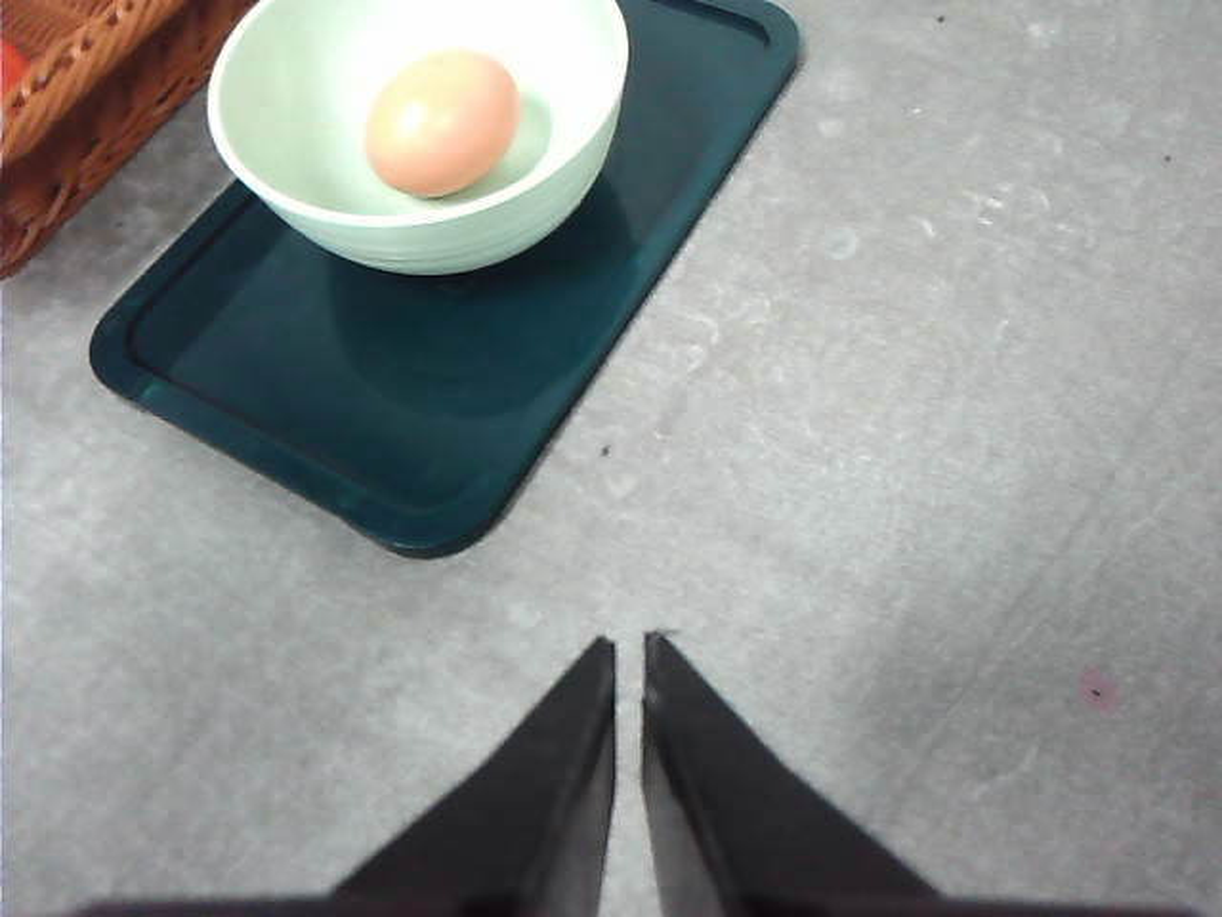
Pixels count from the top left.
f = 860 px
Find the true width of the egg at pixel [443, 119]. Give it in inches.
2.2 inches
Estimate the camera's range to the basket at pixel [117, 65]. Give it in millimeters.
299 millimeters
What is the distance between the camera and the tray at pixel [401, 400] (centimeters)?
28.8 centimeters
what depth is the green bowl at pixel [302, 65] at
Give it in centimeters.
29.7 centimeters
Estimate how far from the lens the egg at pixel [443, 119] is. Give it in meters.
0.289 meters
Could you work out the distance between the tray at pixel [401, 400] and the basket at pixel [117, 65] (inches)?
6.1 inches
